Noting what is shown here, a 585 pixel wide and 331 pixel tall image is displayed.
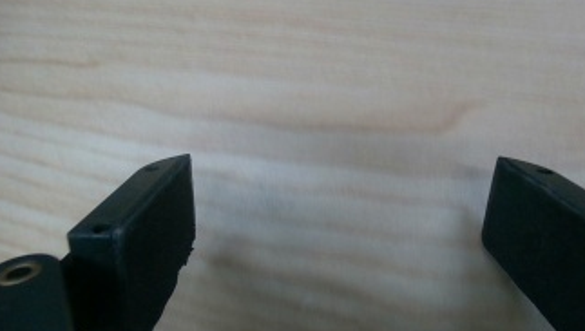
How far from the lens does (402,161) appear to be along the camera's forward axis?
117 millimetres

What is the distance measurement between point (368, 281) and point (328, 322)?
1.5cm

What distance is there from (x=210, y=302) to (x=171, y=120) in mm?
62

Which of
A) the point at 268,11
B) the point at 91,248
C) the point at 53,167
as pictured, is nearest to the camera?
the point at 91,248

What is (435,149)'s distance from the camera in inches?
4.64

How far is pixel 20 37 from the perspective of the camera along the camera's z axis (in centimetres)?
16.3

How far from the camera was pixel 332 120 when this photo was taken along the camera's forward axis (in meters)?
0.126

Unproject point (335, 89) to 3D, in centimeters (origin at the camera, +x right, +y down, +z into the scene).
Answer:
(1.5, -2.5, 13.1)

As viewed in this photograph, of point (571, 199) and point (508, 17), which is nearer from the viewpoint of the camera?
point (571, 199)

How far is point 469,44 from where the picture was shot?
13.4 centimetres

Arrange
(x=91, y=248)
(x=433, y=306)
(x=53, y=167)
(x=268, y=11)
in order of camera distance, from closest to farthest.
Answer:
(x=91, y=248) < (x=433, y=306) < (x=53, y=167) < (x=268, y=11)

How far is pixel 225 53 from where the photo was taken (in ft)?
0.474

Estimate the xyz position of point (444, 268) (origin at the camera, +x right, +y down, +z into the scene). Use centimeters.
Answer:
(4.0, 2.7, 10.2)

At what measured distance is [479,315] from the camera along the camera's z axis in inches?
3.79

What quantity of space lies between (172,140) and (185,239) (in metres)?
0.039

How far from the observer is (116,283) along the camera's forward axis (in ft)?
0.215

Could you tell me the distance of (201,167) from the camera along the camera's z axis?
0.123 meters

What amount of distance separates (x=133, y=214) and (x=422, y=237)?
7.4 cm

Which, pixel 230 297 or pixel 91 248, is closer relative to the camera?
pixel 91 248

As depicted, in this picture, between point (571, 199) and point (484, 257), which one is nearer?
point (571, 199)

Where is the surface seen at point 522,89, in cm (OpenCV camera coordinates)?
(7.4, -2.4, 12.4)

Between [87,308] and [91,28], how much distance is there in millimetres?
132
